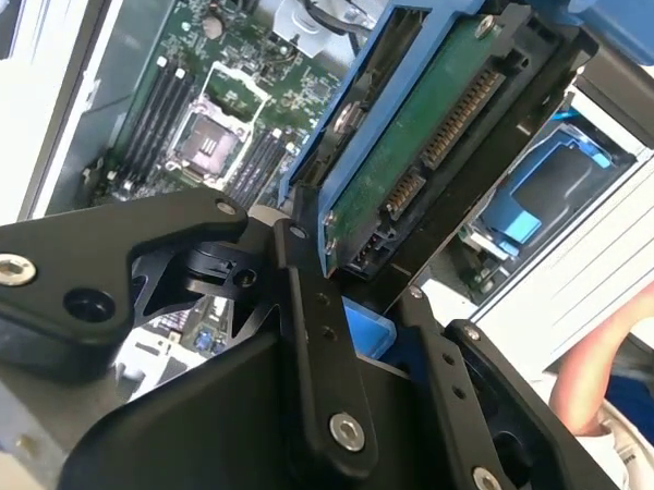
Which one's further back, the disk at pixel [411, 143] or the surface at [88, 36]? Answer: surface at [88, 36]
